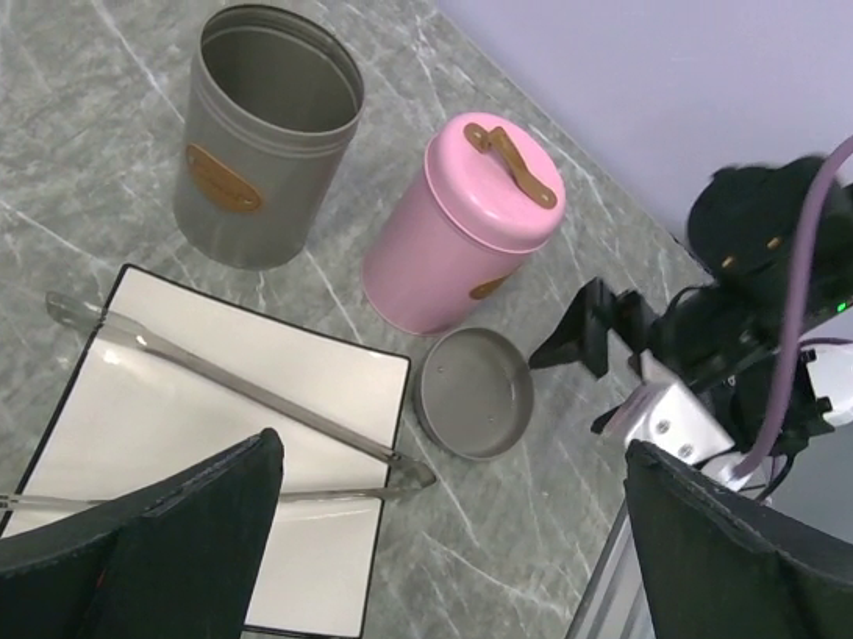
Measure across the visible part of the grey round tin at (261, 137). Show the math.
Actual size ≈ 10.1 cm
Edges: (184, 127), (345, 149)
Size in the image = √((345 - 184)² + (149 - 127)²) = 162 px
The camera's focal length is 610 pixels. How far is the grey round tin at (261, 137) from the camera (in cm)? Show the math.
Depth = focal length · actual size / size in the image = 610 · 10.1 / 162 = 38.0 cm
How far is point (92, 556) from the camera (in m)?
0.08
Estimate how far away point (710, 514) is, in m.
0.10
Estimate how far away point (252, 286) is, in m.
0.48
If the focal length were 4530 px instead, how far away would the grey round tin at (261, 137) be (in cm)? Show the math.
Depth = focal length · actual size / size in the image = 4530 · 10.1 / 162 = 282.4 cm
